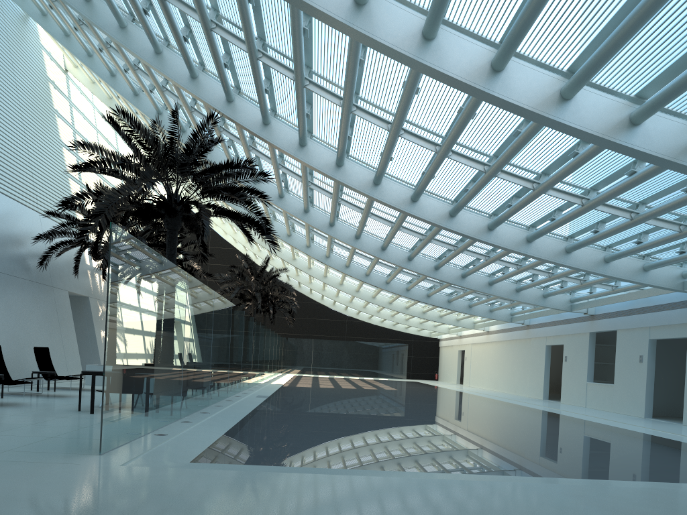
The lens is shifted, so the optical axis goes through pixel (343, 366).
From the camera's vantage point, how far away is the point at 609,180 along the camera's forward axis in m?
10.2

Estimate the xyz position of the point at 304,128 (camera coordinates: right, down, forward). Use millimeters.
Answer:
(-831, -5040, 12386)

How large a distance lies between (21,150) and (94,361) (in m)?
7.99

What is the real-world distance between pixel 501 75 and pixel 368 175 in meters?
6.29

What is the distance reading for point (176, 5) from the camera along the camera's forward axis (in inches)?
408

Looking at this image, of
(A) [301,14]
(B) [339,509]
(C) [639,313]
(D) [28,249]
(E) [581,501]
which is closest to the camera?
(B) [339,509]

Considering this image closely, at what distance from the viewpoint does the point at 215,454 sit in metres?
7.35

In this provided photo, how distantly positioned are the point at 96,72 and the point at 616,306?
18404mm

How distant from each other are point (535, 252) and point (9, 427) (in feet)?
37.0

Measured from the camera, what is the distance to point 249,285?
105 ft

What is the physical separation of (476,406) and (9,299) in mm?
14323

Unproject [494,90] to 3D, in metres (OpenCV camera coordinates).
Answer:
(1.92, -3.49, 7.41)

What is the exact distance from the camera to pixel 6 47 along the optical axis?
19.5 metres

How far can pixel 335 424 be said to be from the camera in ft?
37.7

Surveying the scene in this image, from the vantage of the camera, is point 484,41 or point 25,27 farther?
point 25,27

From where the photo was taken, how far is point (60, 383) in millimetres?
18962

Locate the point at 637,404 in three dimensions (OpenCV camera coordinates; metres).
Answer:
(8.61, 1.13, 17.15)

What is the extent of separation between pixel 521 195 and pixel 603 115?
4.61 meters

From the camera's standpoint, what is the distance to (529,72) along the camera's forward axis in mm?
7432

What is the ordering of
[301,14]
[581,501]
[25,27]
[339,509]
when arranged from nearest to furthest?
1. [339,509]
2. [581,501]
3. [301,14]
4. [25,27]

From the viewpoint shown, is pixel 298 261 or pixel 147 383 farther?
pixel 298 261

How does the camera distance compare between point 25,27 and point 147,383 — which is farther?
point 25,27

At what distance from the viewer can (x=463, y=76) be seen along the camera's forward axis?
7.39 m
